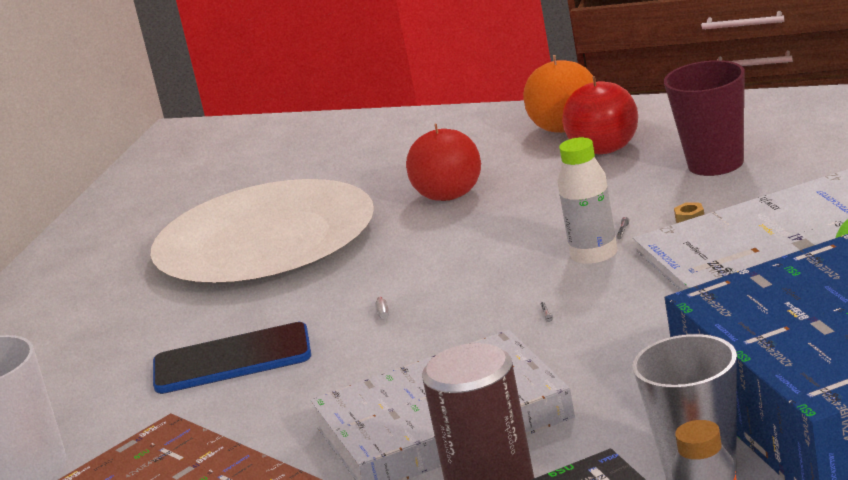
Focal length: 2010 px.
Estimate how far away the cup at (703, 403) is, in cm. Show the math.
Real size ≈ 6.6 cm
Edges: (645, 410), (736, 400)
Size in the image = √((736 - 645)² + (410 - 400)²) = 92 px
Distance from the camera = focal length × real size / size in the image = 2010 × 6.6 / 92 = 144.2 cm
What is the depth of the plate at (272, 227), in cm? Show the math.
Real size ≈ 22.4 cm
Edges: (151, 254), (372, 206)
Size in the image = √((372 - 151)² + (254 - 206)²) = 226 px
Distance from the camera = focal length × real size / size in the image = 2010 × 22.4 / 226 = 199.2 cm
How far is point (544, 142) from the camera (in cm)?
210.8
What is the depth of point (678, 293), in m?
1.582
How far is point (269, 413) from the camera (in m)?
1.694
